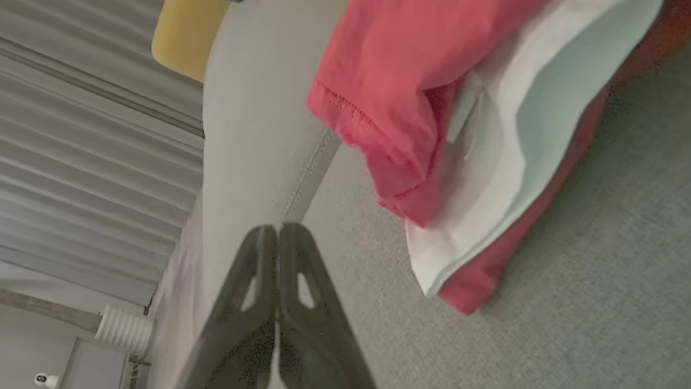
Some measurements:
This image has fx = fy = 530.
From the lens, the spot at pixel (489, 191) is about 202 mm away.
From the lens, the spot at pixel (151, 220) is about 4000 mm away.
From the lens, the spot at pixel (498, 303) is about 208 mm away.
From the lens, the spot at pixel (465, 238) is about 207 mm away.
